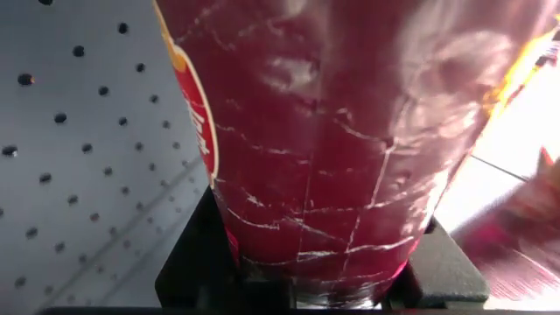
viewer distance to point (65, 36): 0.13m.
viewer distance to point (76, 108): 0.15m.
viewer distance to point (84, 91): 0.15m.
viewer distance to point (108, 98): 0.16m.
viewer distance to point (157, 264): 0.29m.
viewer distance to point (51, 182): 0.16m.
